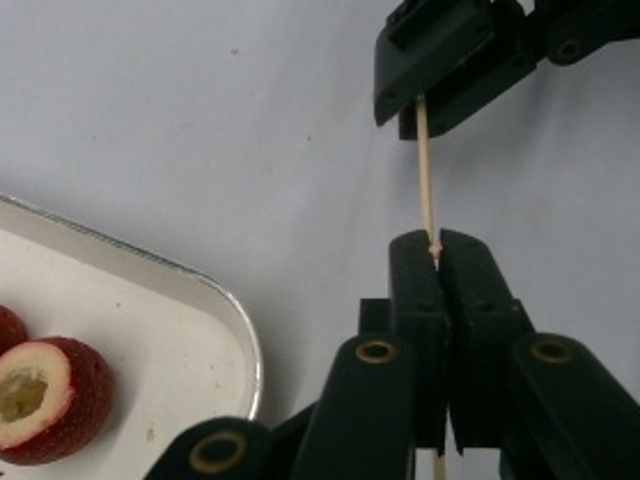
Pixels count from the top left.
Give me the range from the camera to the point at 24,281.
Answer:
16.5 cm
So which is further, the point at 427,416 or the point at 567,285?
Answer:
the point at 567,285
Which is the more faraway one, the point at 51,226 or the point at 219,49?
Answer:
the point at 219,49
